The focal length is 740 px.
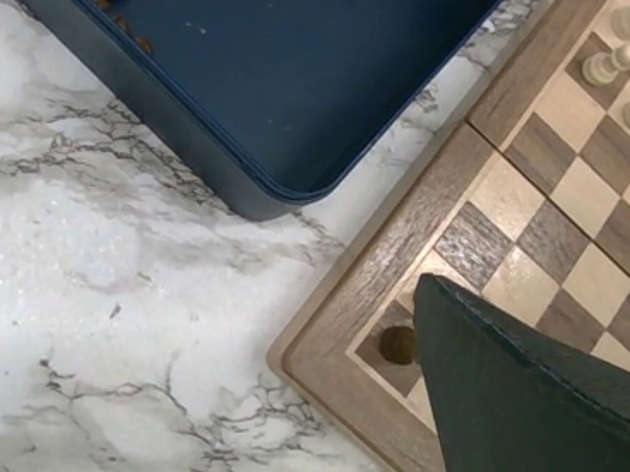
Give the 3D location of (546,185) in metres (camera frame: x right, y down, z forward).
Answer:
(0.109, -0.024, 0.366)

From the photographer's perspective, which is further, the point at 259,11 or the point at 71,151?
the point at 259,11

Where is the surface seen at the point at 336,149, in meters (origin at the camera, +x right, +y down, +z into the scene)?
(0.009, -0.041, 0.354)

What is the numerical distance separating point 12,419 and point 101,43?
0.16 meters

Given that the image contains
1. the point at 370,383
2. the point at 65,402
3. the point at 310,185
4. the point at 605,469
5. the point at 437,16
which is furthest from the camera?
the point at 437,16

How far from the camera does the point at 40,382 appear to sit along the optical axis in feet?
0.98

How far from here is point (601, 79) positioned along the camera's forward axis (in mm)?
377

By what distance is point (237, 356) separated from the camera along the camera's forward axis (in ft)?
1.08

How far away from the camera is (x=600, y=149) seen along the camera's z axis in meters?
0.38

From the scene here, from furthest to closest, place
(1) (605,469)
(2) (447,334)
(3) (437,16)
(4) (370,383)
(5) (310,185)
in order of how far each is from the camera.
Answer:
(3) (437,16)
(5) (310,185)
(4) (370,383)
(2) (447,334)
(1) (605,469)

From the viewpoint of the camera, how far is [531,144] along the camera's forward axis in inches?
14.38

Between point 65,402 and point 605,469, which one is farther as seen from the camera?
point 65,402

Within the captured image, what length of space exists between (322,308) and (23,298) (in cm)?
12.7

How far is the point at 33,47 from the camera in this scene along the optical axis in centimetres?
31.2

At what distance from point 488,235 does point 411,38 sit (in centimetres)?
10.6

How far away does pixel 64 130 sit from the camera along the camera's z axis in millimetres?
313

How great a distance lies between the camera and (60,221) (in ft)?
1.01

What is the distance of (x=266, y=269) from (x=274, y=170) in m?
0.05

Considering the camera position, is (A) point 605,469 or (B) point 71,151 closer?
(A) point 605,469

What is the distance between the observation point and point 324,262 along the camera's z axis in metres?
0.35

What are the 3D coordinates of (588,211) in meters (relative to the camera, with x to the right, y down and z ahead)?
(0.130, -0.012, 0.372)

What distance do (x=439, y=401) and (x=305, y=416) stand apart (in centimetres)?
20.9

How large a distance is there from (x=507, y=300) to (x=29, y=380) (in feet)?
0.70
